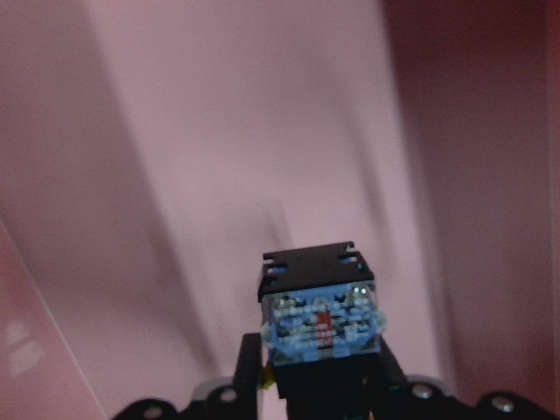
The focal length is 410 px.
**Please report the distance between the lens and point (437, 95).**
About 0.153 m.

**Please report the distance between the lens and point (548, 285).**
About 0.185 m.

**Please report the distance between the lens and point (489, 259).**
About 0.178 m.

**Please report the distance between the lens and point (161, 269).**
About 0.165 m.

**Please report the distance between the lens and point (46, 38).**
About 0.134 m.

